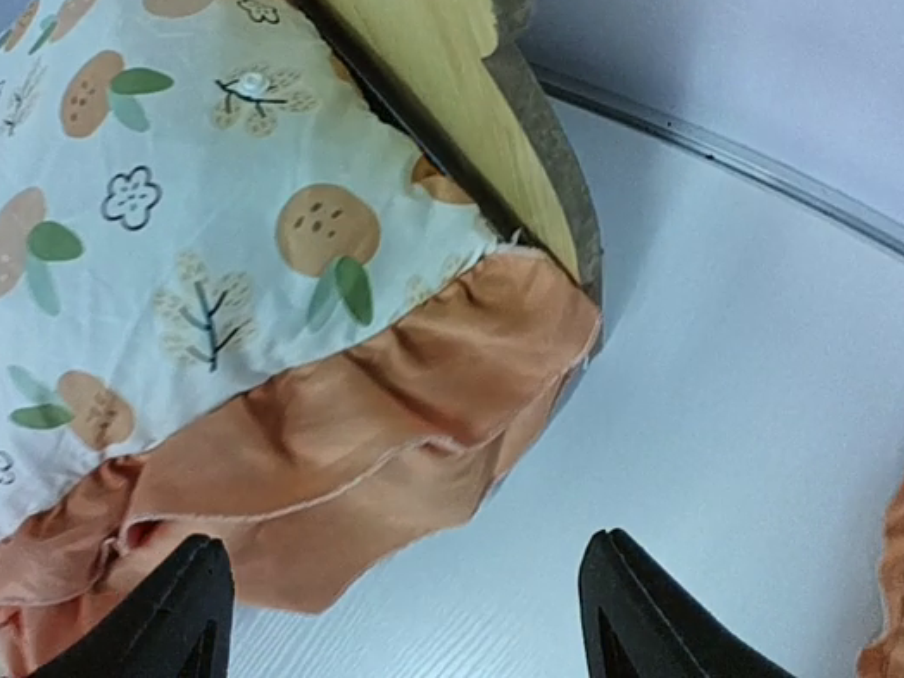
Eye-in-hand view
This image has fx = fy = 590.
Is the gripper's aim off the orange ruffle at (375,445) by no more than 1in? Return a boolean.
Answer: False
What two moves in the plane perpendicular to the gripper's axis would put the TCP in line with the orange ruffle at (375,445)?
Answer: You'd move 0.4in left and 1.9in down.
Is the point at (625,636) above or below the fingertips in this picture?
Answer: The point at (625,636) appears below the fingertips in the picture.
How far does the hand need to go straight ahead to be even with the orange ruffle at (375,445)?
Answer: 3.2in along the approach axis.
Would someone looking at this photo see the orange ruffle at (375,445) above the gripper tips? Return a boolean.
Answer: True.
